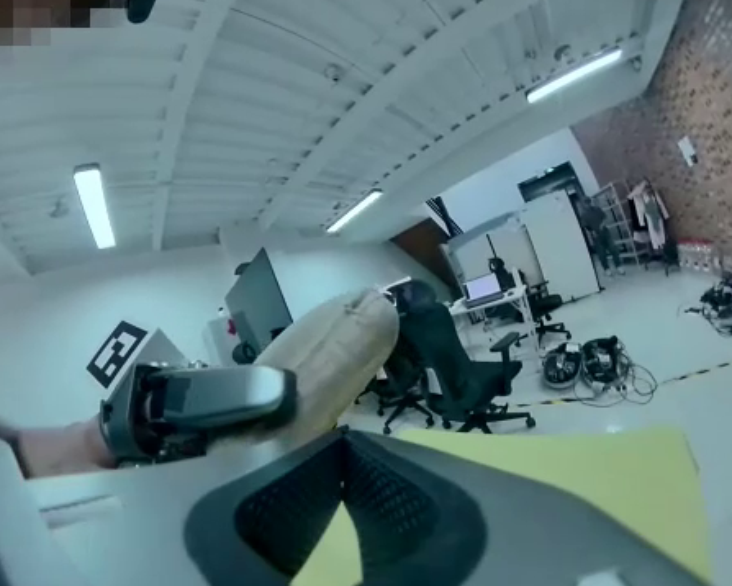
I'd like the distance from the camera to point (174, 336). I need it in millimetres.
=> Around 2545 millimetres.
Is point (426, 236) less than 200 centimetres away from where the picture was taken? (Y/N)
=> N.
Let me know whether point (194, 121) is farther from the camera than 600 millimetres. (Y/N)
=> Y.
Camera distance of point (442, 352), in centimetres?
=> Around 128.9 centimetres.
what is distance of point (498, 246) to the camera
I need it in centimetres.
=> Around 424.9 centimetres.
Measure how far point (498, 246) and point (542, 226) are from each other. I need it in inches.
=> Around 33.1 inches.
